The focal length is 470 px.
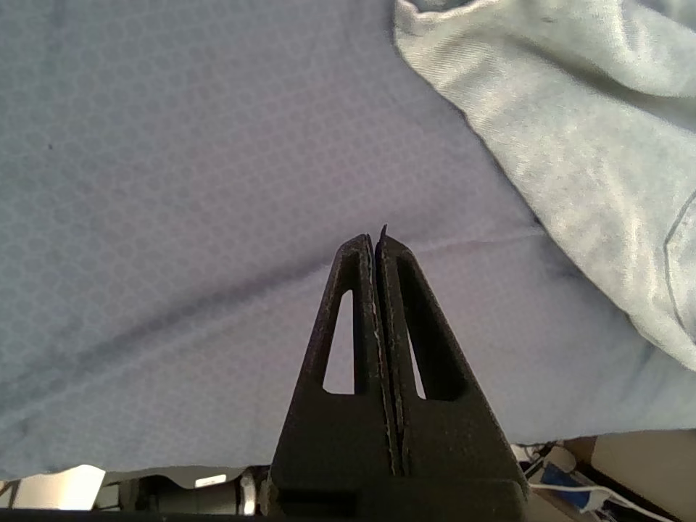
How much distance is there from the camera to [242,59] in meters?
0.21

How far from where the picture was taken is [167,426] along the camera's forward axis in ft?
0.81

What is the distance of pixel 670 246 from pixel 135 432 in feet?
1.25

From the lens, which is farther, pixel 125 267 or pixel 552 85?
pixel 552 85

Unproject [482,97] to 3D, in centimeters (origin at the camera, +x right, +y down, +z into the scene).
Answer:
(7.9, -9.6, 28.2)

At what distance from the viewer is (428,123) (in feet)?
0.90

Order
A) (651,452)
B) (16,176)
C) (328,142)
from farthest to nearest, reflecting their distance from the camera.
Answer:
(651,452), (328,142), (16,176)

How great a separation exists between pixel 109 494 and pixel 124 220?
0.57 m

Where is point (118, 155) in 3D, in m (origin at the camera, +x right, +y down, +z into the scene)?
(-0.095, -0.044, 0.192)

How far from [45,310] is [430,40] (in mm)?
228

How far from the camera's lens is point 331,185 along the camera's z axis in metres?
0.25

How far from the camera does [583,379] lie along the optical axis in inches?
16.95

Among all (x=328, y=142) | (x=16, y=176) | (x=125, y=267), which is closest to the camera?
(x=16, y=176)

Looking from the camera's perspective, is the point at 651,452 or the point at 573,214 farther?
the point at 651,452

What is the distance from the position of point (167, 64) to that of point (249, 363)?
0.15m

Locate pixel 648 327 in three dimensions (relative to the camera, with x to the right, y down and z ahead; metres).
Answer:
(0.242, 0.054, 0.385)

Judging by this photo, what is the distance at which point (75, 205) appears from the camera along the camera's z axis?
0.615 ft

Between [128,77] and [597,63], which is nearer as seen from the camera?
[128,77]

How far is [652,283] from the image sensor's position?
361 mm

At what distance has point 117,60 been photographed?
18.4 cm

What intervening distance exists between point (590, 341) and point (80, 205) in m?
0.40

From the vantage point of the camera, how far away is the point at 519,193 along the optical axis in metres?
0.32

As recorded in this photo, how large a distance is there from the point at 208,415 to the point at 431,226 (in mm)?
169
